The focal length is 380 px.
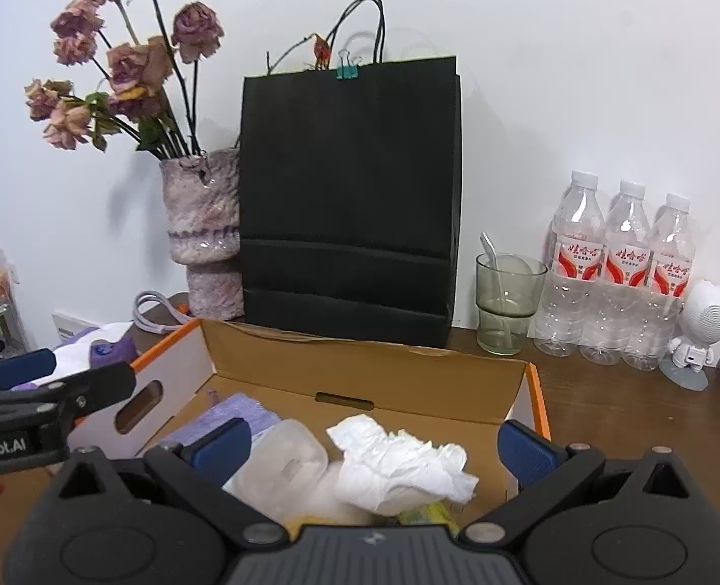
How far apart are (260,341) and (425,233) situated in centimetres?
19.4

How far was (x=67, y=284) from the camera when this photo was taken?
879 millimetres

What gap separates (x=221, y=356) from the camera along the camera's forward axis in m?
0.386

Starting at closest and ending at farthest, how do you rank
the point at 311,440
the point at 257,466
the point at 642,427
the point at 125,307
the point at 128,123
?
the point at 257,466 < the point at 311,440 < the point at 642,427 < the point at 128,123 < the point at 125,307

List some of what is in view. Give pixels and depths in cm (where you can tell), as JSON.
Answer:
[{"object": "purple knit pouch", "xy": [242, 411]}, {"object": "crumpled white tissue", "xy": [400, 467], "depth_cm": 18.1}, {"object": "glass", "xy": [509, 304]}, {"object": "open cardboard box", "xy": [375, 368], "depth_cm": 33.2}, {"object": "clear plastic lid", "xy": [283, 457]}]

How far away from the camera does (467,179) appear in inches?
17.56

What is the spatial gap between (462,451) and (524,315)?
0.905 feet

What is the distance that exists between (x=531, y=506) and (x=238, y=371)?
0.370 meters

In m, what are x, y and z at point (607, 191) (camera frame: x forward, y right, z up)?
(0.380, 0.298, 0.133)

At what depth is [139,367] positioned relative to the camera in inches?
11.56

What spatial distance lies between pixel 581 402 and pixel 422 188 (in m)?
0.278

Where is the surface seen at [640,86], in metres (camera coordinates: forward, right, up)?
(0.312, 0.331, 0.264)

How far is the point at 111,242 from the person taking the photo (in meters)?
0.730

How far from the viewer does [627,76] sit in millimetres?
316

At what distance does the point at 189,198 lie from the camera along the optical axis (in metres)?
0.448

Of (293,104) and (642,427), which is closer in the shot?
(642,427)

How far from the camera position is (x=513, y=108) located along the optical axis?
0.391m
